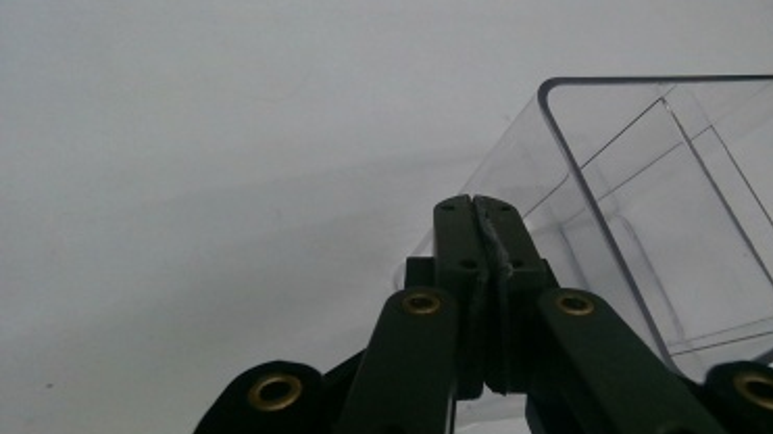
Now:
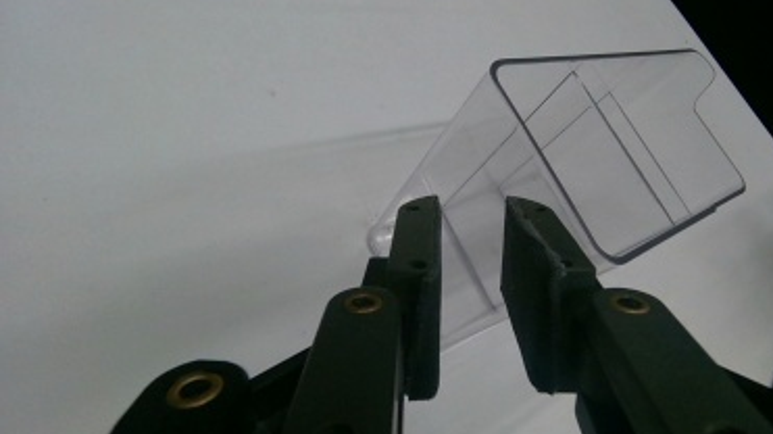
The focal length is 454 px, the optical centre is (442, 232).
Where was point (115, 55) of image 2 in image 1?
[392, 85]
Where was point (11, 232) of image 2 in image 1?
[358, 242]
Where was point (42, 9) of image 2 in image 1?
[339, 49]
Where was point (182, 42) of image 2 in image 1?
[435, 70]
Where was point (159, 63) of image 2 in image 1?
[423, 90]
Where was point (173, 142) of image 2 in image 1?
[447, 161]
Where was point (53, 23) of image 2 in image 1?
[347, 61]
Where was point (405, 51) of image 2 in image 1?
[600, 66]
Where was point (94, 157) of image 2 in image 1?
[397, 176]
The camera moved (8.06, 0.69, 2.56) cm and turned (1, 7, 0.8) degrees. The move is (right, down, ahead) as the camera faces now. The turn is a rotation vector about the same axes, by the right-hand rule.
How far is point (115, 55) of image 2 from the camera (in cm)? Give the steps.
In image 1: (392, 85)
Lens distortion: small
Without the rotation = (392, 85) rotated by (-1, -7, -0.8) degrees = (333, 92)
Parallax in x = 333 - 115 = 218 px
Pixels from centre = 333 - 442 = -109 px
Depth = (focal length · move right - pixels from centre · move ahead) / parallax = (454 · 8.06 - (-109) · 2.56) / 218 = (3659.24 - (-279.04)) / 218 = 3938.28 / 218 = 18.1 cm
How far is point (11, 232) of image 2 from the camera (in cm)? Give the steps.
In image 1: (358, 242)
Lens distortion: small
Without the rotation = (358, 242) rotated by (-1, -7, -0.8) degrees = (299, 252)
Parallax in x = 299 - 11 = 288 px
Pixels from centre = 299 - 442 = -143 px
Depth = (focal length · move right - pixels from centre · move ahead) / parallax = (454 · 8.06 - (-143) · 2.56) / 288 = (3659.24 - (-366.08)) / 288 = 4025.32 / 288 = 14.0 cm
